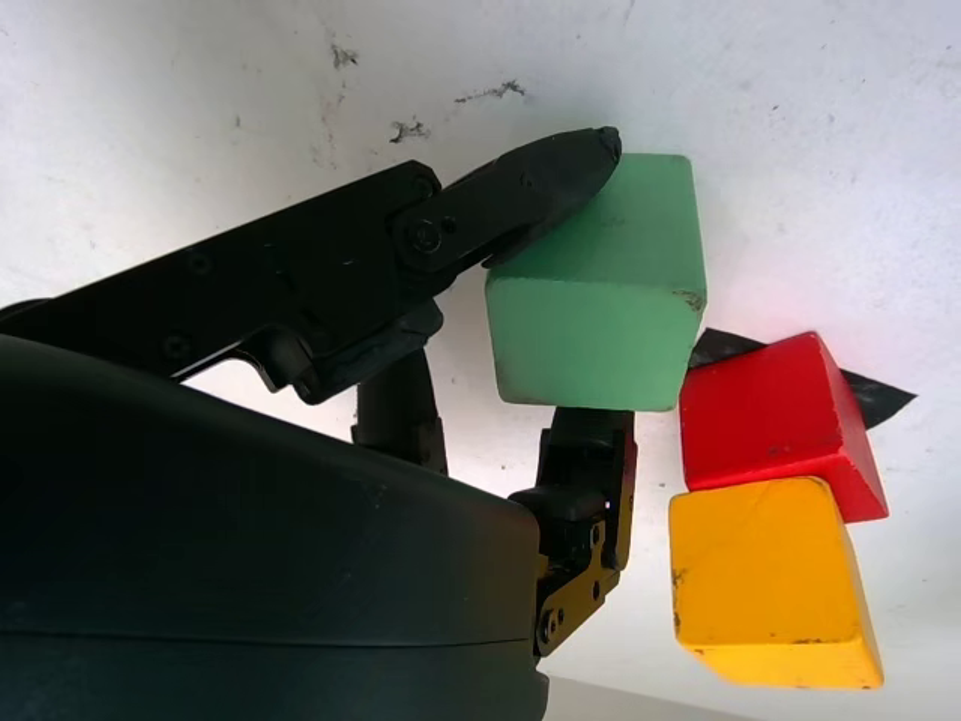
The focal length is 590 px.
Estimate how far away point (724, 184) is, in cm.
15.5
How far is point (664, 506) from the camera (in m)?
0.310
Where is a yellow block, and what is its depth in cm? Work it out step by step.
Position in the image: (769, 597)
Edges: (755, 484), (783, 685)
Size in pixels = √((783 − 755)² + (685 − 484)²) = 203 px
Real size ≈ 5.9 cm
Depth = focal length × real size ÷ size in pixels = 590 × 5.9 ÷ 203 = 17.1 cm
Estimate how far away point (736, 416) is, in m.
0.191
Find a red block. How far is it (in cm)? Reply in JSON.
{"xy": [772, 412], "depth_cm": 18.3}
